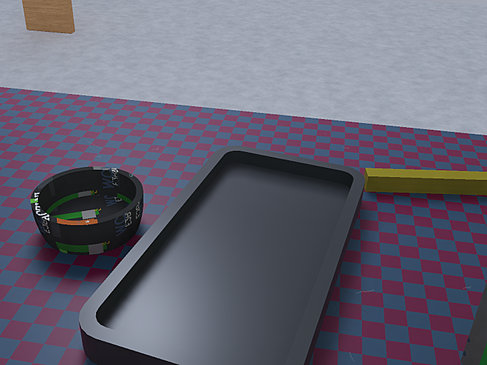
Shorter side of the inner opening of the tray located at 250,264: 0.073 m
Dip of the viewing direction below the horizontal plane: 31°
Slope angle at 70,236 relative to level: 85°
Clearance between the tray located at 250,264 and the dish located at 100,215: 0.011 m
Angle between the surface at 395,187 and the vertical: 0°
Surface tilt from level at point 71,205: 0°
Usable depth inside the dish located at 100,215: 0.014 m
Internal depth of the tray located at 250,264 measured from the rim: 0.008 m
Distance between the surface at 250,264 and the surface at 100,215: 0.082 m
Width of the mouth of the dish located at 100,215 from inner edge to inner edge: 0.046 m
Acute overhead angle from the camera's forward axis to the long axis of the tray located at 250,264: 18°
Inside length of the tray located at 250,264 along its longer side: 0.146 m
